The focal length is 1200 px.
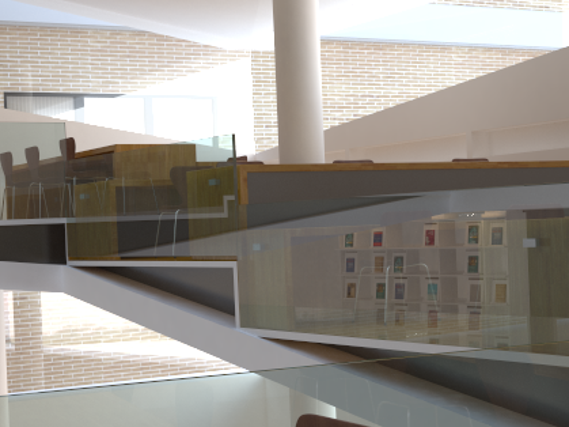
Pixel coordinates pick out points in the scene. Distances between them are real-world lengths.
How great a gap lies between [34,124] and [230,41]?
21.4 feet

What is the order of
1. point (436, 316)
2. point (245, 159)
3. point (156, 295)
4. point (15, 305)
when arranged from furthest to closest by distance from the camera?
point (15, 305)
point (245, 159)
point (156, 295)
point (436, 316)

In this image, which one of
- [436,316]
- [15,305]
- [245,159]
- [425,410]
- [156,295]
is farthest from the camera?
[15,305]

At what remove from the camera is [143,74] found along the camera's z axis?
15.2 meters

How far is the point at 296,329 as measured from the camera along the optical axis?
23.1 ft

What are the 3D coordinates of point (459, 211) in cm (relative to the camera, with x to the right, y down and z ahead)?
(85, -1, 587)

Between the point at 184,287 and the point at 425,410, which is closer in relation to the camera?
the point at 425,410

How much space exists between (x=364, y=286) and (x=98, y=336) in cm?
876

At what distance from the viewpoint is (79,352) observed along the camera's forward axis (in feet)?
48.0

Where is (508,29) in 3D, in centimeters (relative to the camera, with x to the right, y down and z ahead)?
(212, -174, 1146)

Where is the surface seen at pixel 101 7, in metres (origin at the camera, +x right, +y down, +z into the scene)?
(-2.25, -2.53, 14.81)

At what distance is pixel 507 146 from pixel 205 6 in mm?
4306

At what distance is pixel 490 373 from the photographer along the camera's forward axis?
3.70 metres

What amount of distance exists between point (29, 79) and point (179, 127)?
204 cm

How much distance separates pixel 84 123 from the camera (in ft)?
47.6

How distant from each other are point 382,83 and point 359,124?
537 mm

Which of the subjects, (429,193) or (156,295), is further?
(156,295)

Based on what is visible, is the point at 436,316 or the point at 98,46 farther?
the point at 98,46

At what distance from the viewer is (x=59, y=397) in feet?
10.2

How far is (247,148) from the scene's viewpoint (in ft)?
52.1

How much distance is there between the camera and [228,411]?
3325 millimetres

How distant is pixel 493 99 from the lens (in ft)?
37.7

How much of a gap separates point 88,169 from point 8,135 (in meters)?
0.73
